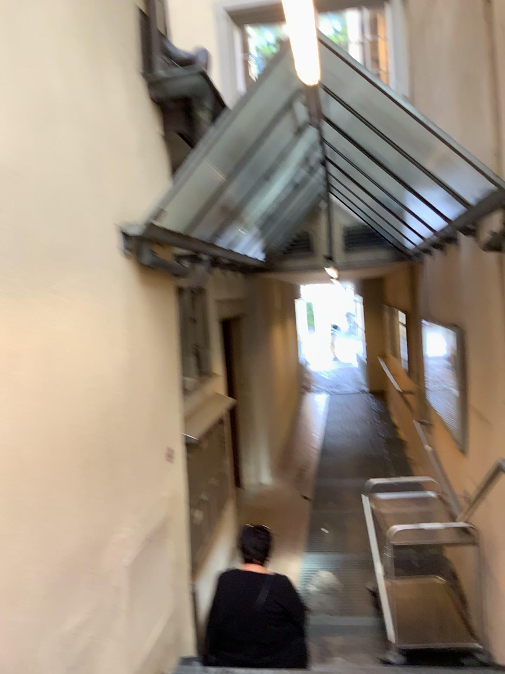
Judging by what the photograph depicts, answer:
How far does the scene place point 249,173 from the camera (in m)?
3.35

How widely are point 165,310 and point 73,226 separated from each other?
1071 mm

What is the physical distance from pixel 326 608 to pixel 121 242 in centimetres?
303

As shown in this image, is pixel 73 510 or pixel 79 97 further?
pixel 79 97

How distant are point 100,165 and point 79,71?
371 mm

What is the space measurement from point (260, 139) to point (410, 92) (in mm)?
1444

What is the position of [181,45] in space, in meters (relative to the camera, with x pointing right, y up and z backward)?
(-0.46, 1.83, -3.55)

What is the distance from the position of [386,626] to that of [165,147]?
10.7 feet

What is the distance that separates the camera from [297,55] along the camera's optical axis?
8.56 feet

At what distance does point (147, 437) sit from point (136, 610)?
80cm

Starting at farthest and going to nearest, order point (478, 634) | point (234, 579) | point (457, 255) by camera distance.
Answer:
point (457, 255) > point (478, 634) > point (234, 579)

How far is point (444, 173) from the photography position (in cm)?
268

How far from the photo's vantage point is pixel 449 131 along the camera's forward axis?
3672 millimetres

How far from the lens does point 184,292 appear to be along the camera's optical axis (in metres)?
4.57

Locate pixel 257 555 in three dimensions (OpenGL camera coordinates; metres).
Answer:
(0.02, -1.16, -2.94)

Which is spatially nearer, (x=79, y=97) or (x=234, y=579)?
(x=79, y=97)

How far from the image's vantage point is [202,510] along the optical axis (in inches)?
163

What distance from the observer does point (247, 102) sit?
2650 millimetres

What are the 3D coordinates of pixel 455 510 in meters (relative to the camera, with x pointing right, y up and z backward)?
(1.34, -1.17, -3.73)

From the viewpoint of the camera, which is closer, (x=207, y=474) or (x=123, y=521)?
(x=123, y=521)

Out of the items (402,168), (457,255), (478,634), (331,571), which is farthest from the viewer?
(331,571)

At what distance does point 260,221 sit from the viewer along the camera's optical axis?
4191 mm

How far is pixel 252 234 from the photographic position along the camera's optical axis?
14.2 feet
